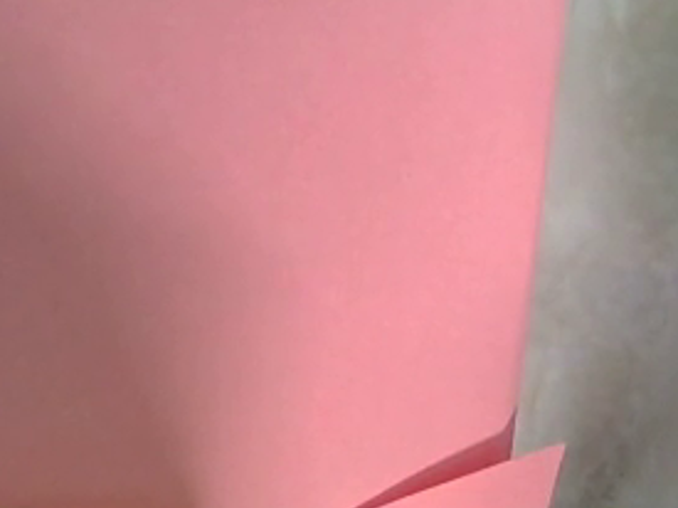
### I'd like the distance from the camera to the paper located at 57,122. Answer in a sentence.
The estimated depth of the paper located at 57,122 from the camera is 68 mm.

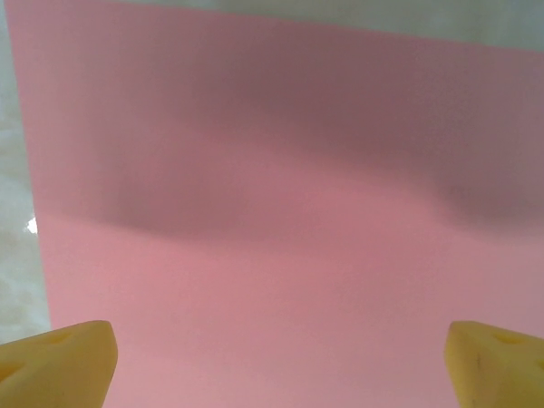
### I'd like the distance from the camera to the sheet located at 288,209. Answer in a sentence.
The estimated depth of the sheet located at 288,209 from the camera is 114 mm.

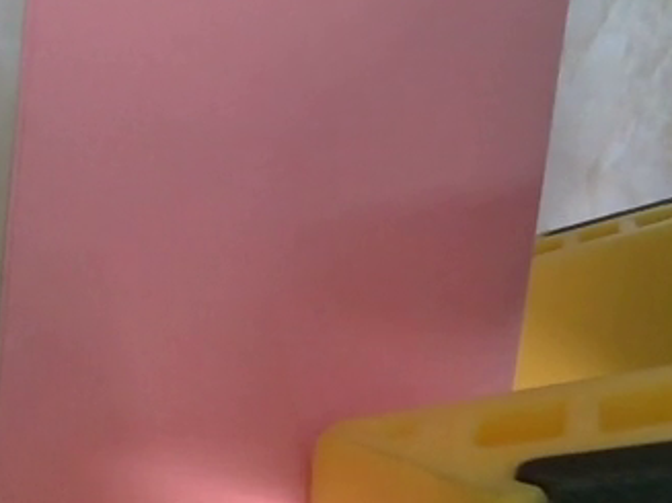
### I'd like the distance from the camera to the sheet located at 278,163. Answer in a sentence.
The estimated depth of the sheet located at 278,163 from the camera is 118 mm.

